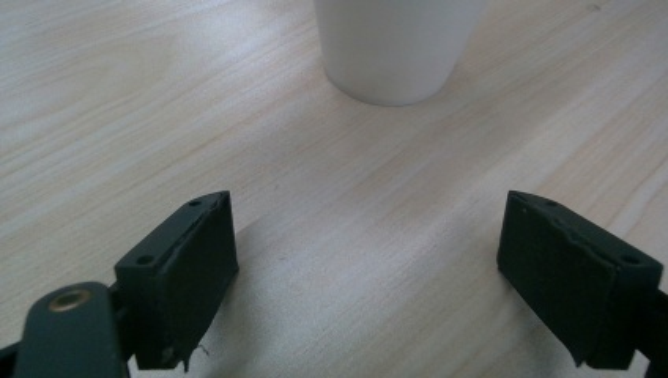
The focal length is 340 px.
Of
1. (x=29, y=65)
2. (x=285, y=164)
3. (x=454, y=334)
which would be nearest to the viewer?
(x=454, y=334)

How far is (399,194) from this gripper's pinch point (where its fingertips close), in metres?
0.014

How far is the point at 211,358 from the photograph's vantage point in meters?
0.092

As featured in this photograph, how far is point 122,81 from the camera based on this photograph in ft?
0.474

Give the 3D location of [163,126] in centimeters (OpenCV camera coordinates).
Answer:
(-6.7, -2.4, 13.3)

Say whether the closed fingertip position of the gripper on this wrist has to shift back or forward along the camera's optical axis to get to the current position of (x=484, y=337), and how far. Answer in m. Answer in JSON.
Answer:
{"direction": "back", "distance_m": 0.021}

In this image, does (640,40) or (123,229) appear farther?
(640,40)

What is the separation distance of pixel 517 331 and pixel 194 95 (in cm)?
14.1

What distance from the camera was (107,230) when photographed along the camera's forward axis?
112mm

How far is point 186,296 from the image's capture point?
66 millimetres

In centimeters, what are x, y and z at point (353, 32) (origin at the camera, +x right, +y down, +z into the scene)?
(0.6, -5.1, 11.1)

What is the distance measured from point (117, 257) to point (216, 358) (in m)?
0.046

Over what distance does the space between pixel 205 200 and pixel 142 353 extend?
3.4cm

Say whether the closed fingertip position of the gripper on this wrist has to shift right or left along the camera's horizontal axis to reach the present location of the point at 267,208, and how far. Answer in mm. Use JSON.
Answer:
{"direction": "left", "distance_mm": 32}

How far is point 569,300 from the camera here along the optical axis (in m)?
0.068

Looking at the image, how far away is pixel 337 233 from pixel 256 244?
0.086 ft

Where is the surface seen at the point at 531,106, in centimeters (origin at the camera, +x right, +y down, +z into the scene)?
(7.8, -3.3, 13.5)

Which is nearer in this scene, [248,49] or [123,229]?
[123,229]

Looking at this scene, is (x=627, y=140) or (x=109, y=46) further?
(x=109, y=46)

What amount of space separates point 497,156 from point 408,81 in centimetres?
4.2

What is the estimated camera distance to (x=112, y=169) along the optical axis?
0.124 metres

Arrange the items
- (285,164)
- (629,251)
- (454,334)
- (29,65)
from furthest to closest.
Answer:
(29,65)
(285,164)
(454,334)
(629,251)

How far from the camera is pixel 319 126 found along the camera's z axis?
0.433ft

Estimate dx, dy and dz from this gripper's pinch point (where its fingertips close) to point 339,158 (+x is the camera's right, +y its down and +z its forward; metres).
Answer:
(-0.008, -0.019, 0.011)

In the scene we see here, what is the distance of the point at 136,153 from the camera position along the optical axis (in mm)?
127

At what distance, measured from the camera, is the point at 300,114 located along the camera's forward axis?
135 millimetres

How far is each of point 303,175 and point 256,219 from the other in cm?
2.3
